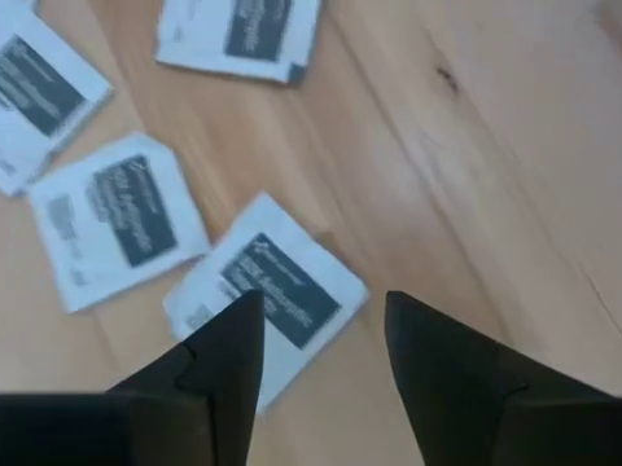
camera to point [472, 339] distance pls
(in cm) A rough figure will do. 8 centimeters
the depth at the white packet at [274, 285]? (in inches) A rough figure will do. 6 inches
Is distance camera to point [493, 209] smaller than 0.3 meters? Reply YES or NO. YES
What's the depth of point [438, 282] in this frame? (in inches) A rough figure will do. 5 inches
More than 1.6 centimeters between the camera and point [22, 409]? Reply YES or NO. YES
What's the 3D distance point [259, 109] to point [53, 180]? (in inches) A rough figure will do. 3 inches
